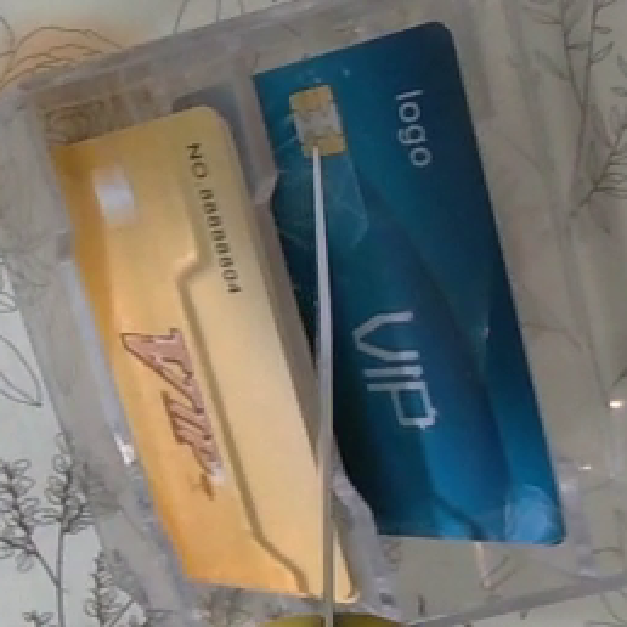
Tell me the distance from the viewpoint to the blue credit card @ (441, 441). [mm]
Approximately 162 millimeters
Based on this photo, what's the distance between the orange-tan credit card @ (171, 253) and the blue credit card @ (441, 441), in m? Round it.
Approximately 0.06 meters
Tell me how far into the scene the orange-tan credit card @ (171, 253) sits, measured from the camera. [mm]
Approximately 162 millimeters
